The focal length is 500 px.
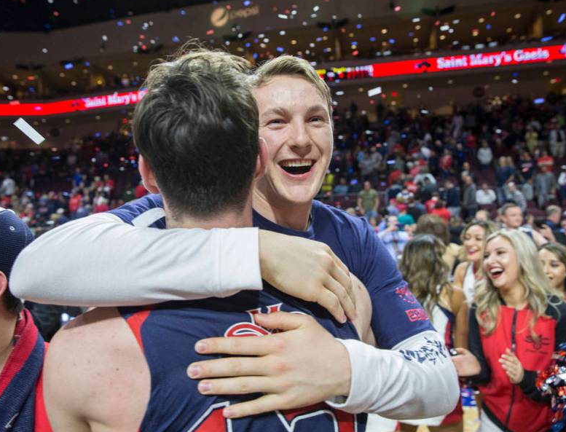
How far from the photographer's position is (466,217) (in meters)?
9.75

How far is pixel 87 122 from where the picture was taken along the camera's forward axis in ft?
68.7

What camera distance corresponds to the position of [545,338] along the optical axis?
2589 millimetres

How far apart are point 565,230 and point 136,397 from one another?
6.52 metres

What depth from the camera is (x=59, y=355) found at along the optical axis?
0.88 m

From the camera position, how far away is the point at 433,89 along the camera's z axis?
61.0ft

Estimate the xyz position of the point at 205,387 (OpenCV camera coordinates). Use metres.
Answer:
(-0.13, 0.29, 0.84)

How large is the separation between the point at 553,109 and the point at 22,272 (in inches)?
672

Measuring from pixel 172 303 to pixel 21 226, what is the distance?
73cm

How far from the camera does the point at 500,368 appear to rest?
264cm

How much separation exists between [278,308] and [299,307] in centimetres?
5

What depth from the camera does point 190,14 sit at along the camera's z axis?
18.9m

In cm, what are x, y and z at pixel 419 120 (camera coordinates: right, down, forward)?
(443, -309, 1631)

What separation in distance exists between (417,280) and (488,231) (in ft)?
4.38

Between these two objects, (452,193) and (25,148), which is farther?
(25,148)

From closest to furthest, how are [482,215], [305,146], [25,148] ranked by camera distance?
[305,146], [482,215], [25,148]

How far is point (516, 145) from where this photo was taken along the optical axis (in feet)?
45.0

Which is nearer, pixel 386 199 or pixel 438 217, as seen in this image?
pixel 438 217

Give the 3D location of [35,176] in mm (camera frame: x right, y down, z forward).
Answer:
(-8738, -1387, 17496)

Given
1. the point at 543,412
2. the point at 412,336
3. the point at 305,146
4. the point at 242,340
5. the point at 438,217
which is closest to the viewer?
the point at 242,340

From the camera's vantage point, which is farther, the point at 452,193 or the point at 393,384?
the point at 452,193

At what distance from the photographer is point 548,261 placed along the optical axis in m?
3.54

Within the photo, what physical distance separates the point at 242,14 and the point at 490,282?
17556 millimetres
